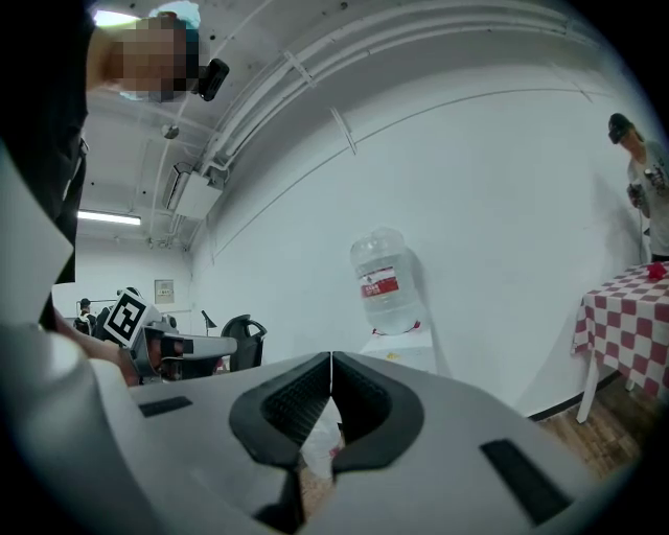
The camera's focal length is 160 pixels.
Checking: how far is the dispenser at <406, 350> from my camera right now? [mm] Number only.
515
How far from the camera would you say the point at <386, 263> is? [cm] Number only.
62.4
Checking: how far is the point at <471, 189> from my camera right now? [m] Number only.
0.615
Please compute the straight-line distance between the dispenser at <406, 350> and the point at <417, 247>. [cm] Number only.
51.7
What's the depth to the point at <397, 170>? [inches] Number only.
32.4
